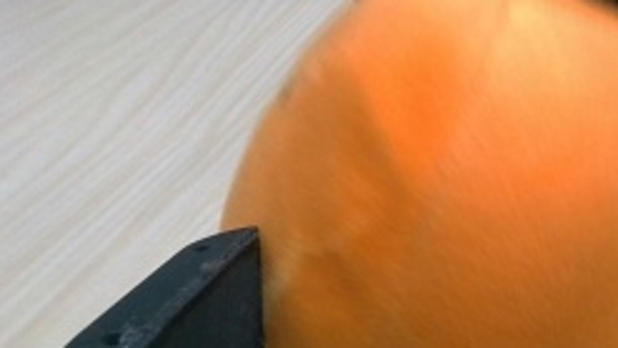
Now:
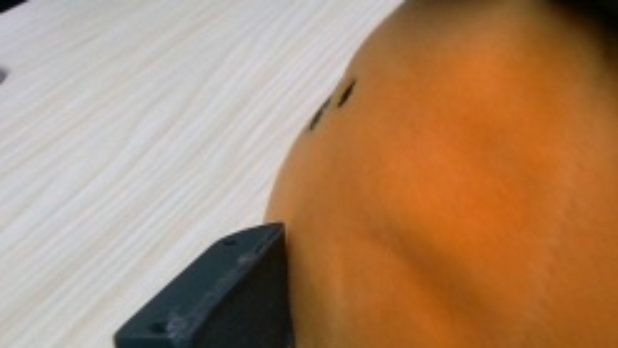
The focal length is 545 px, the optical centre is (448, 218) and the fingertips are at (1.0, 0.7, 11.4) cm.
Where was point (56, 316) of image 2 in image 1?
[41, 282]
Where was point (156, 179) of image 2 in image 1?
[137, 150]
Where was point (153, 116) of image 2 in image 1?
[130, 89]
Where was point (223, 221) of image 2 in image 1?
[208, 192]
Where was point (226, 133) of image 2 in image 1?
[207, 108]
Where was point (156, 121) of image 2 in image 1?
[133, 94]
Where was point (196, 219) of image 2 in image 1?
[181, 189]
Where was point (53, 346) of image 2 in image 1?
[40, 311]
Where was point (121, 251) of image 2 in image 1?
[105, 220]
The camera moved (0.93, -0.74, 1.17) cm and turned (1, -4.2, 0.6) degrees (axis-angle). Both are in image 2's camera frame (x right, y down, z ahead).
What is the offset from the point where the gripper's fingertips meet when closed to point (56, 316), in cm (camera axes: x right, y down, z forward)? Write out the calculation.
Match in image 1: (41, 282)
Lens distortion: small
With the camera's turn undone = (41, 282) rotated by (-1, 4.2, -0.6) degrees = (100, 292)
Shift in x = 100 - 56 = 44 px
Pixels from centre = 100 - 448 = -348 px
Depth = (focal length * move right - pixels from centre * move ahead) / shift = (545 * 0.93 - (-348) * 1.17) / 44 = (506.85 - (-407.16)) / 44 = 914.01 / 44 = 20.8 cm
Right of the camera: about -15.1 cm
Down from the camera: about 3.8 cm
From the fingertips = (right, down, depth) - fingertips = (-15.1, 3.8, 20.8) - (1.0, 0.7, 11.4) = (-16.1, 3.1, 9.4) cm
If I closed now, would that point be between the fingertips? no
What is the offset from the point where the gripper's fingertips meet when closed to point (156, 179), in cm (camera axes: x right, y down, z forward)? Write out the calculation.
Match in image 1: (137, 150)
Lens distortion: small
With the camera's turn undone = (137, 150) rotated by (-1, 4.2, -0.6) degrees = (188, 165)
Shift in x = 188 - 156 = 32 px
Pixels from centre = 188 - 448 = -260 px
Depth = (focal length * move right - pixels from centre * move ahead) / shift = (545 * 0.93 - (-260) * 1.17) / 32 = (506.85 - (-304.2)) / 32 = 811.05 / 32 = 25.3 cm
Right of the camera = (x - centre x) * depth / focal length = (156 - 448) * 25.3 / 545 = -13.6 cm
Down from the camera = (y - centre y) * depth / focal length = (179 - 218) * 25.3 / 545 = -1.8 cm
From the fingertips = (right, down, depth) - fingertips = (-13.6, -1.8, 25.3) - (1.0, 0.7, 11.4) = (-14.6, -2.5, 13.9) cm
If I closed now, would that point be between the fingertips? no
